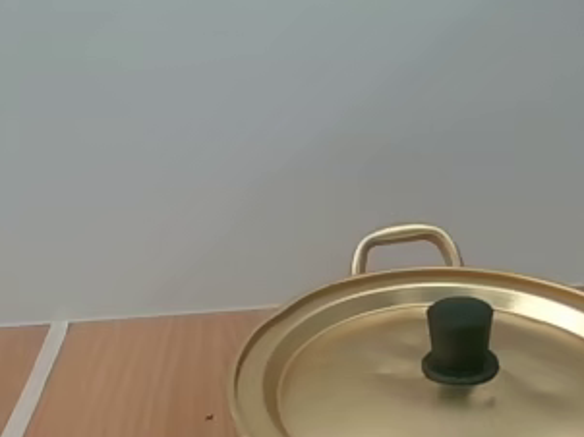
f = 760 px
<question>Estimate how far from the lens the black knob is. I need it in millimeters. Digits only.</question>
<answer>264</answer>
<question>What's the grasp width for the black knob (millimeters)? Digits only.</question>
<answer>21</answer>
<question>Can you estimate how long the black knob is (millimeters)? Digits only.</question>
<answer>32</answer>
